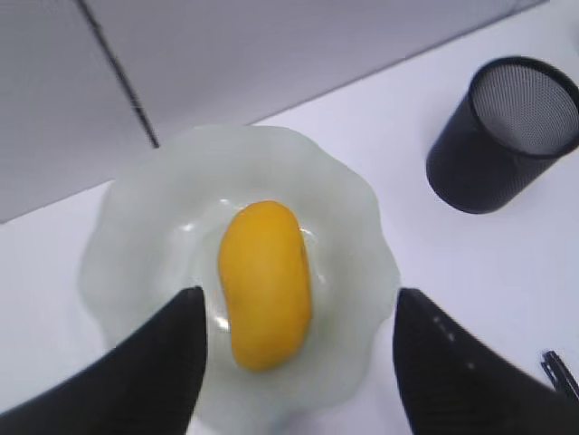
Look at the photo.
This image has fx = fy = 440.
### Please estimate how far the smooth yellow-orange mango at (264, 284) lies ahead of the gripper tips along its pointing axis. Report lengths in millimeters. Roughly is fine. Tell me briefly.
Approx. 163 millimeters.

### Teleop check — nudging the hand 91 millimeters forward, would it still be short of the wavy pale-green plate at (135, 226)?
Yes

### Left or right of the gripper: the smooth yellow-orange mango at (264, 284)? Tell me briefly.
Left for the smooth yellow-orange mango at (264, 284).

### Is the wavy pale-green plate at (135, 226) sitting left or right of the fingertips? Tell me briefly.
The wavy pale-green plate at (135, 226)? left.

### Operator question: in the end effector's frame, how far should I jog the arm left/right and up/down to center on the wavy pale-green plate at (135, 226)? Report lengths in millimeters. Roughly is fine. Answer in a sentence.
Go 116 millimeters left and 56 millimeters down.

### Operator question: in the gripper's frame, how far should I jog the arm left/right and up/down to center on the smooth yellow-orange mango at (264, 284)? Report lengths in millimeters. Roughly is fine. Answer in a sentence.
Go 21 millimeters left and 85 millimeters down.

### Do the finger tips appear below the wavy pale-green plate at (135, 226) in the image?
Yes.

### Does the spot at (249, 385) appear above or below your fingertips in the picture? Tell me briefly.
In the picture, the spot at (249, 385) is below the fingertips.

